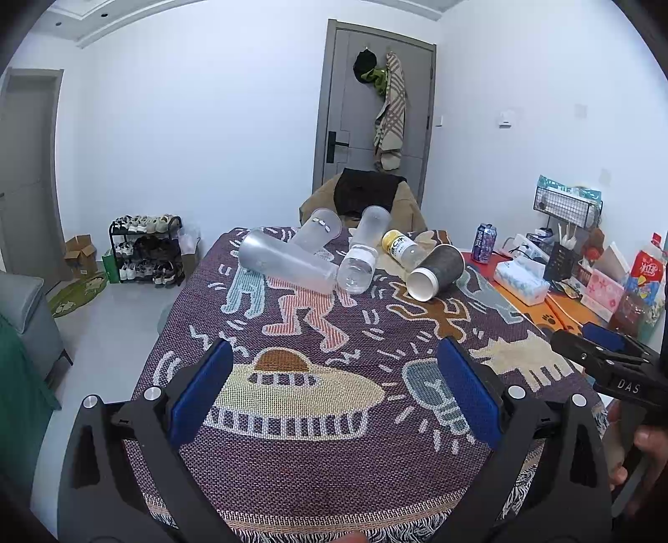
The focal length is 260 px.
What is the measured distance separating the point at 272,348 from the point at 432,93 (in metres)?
2.14

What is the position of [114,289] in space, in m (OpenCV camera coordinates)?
(-1.835, 0.183, 1.555)

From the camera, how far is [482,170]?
123.9cm

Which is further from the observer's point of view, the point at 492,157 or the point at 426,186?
the point at 426,186

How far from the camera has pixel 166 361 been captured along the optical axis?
253 mm

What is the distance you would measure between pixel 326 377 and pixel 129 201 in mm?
2189

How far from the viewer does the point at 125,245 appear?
1.54 metres

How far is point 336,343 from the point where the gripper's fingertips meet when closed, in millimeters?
228

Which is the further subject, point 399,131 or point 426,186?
point 426,186

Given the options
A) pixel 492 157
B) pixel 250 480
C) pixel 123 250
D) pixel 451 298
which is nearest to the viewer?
pixel 250 480

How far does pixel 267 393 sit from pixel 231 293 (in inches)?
8.88

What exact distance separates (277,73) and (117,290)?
6.869 ft

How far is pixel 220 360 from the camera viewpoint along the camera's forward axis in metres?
0.10

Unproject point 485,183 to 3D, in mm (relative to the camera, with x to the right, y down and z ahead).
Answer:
(863, -482, 1227)

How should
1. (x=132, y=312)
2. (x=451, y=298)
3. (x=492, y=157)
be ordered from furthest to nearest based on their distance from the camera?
(x=132, y=312) > (x=492, y=157) > (x=451, y=298)

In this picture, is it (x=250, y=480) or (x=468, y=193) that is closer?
(x=250, y=480)

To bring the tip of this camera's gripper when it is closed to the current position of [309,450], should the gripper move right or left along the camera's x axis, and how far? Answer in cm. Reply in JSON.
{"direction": "left", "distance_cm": 2.3}

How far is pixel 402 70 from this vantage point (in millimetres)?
1436

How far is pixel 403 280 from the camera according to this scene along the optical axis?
539mm

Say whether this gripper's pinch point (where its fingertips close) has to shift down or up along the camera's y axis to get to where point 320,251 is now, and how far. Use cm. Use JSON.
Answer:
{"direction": "up", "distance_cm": 7.6}

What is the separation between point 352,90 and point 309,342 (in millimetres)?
1824

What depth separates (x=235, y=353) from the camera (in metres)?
0.30

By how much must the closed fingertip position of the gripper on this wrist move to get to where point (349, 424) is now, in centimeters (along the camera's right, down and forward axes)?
(1.7, 12.8, 10.2)

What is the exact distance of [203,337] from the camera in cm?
31.9

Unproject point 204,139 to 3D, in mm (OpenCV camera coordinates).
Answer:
(-927, -921, 1510)

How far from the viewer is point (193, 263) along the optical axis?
170.8 cm

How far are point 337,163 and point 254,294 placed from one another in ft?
5.13
